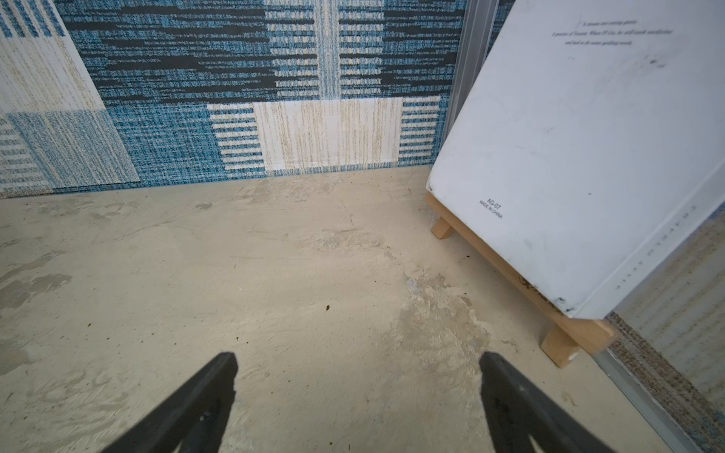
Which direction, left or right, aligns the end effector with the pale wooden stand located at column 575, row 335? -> Right
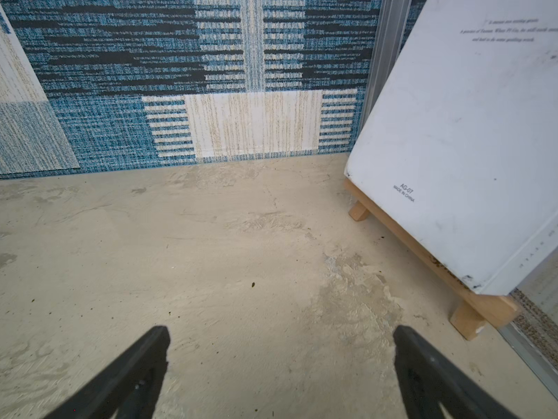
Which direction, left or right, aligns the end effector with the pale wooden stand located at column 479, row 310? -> Right
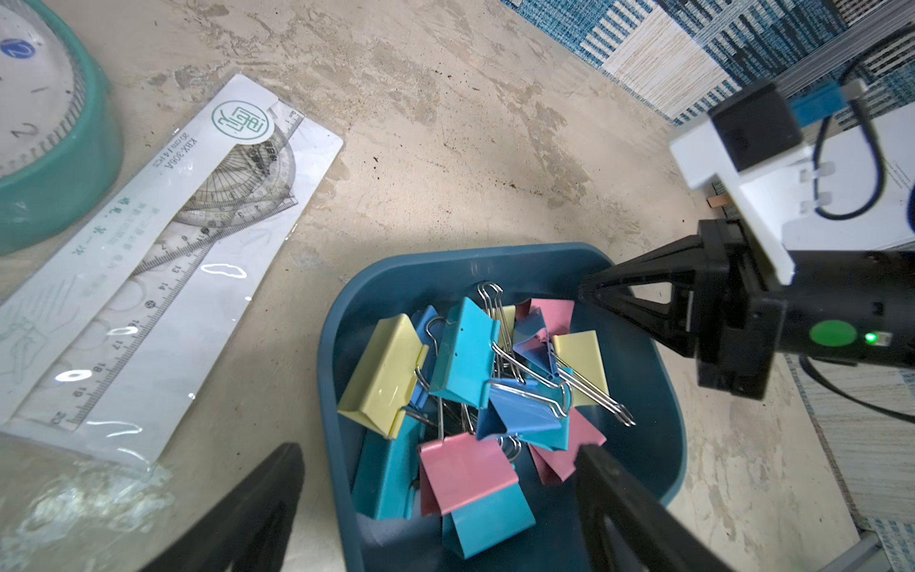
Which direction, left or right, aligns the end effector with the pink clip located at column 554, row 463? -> Right
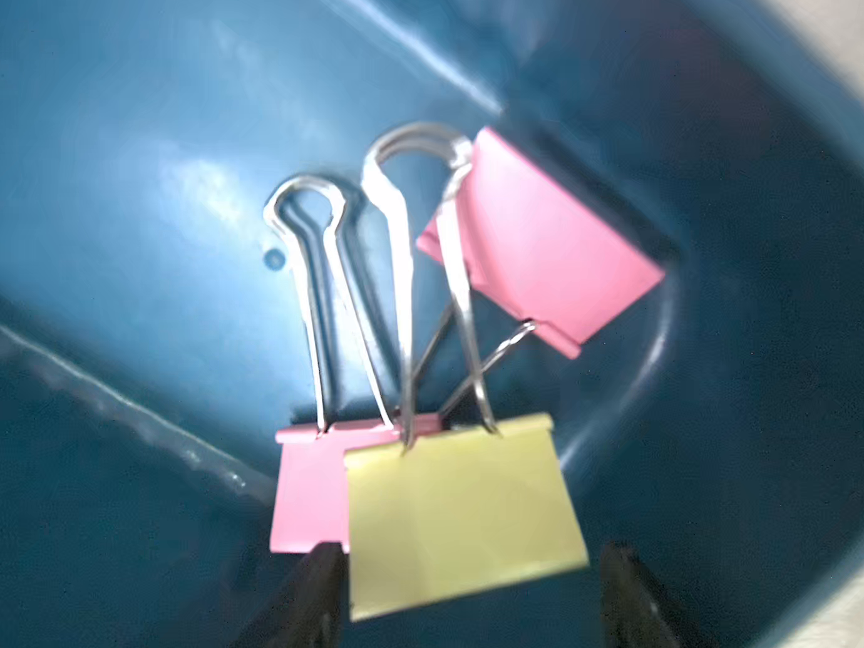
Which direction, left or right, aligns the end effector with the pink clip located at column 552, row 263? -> Right
